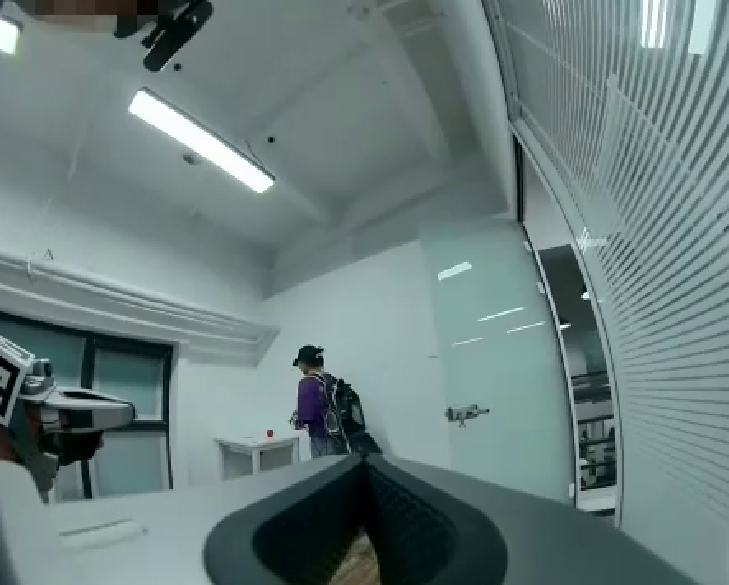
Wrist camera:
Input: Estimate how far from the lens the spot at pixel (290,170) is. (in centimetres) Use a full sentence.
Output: The spot at pixel (290,170) lies at roughly 245.5 centimetres from the camera.
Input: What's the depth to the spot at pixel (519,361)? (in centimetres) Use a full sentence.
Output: The spot at pixel (519,361) sits 134.8 centimetres from the camera.
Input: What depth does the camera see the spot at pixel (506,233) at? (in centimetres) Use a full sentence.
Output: The camera is separated from the spot at pixel (506,233) by 174.3 centimetres.
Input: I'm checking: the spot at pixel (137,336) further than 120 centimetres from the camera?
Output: yes
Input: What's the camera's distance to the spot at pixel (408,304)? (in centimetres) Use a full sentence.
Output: The spot at pixel (408,304) is at a depth of 218.4 centimetres.
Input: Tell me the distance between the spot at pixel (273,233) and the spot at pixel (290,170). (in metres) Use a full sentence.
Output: The spot at pixel (273,233) and the spot at pixel (290,170) sit about 1.030 metres from each other.
